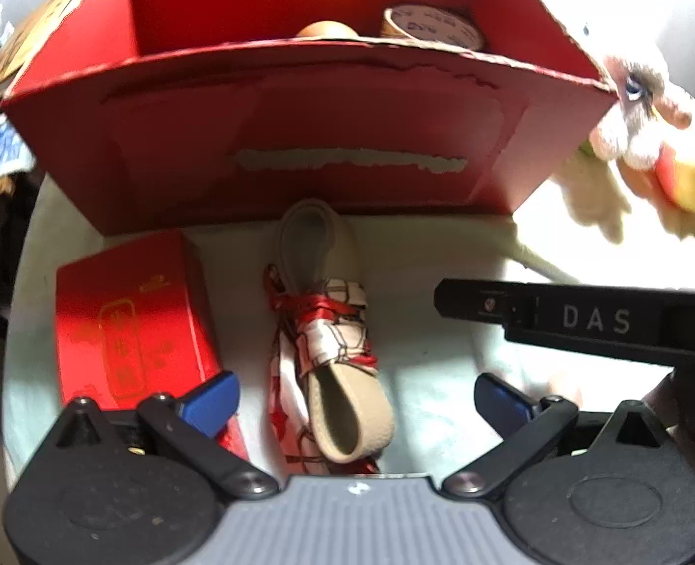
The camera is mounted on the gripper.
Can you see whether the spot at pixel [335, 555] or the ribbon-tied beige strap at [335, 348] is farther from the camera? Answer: The ribbon-tied beige strap at [335, 348]
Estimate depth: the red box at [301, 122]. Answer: Roughly 14.6 centimeters
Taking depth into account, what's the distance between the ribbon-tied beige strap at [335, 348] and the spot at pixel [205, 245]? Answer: Roughly 11.0 centimeters
